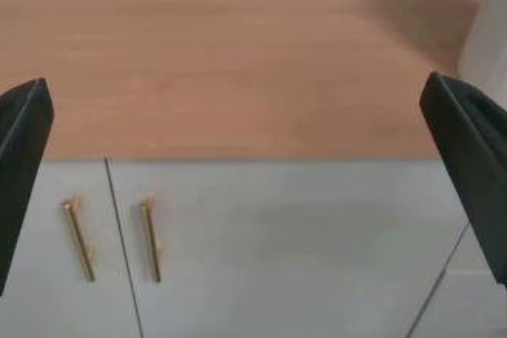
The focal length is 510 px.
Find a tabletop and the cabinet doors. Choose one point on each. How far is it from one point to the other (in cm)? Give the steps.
Tabletop: at (171, 16), depth ≈ 66.3 cm
Cabinet doors: at (248, 264), depth ≈ 62.5 cm
Gap across the image ≈ 33.1 cm
Depth gap = 66.3 - 62.5 = 3.8 cm
Total distance = √(gap across the image² + depth gap²) = √(33.1² + 3.8²) = 33.3 cm
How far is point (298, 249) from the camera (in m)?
0.599
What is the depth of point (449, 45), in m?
0.603
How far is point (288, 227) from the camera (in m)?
0.567
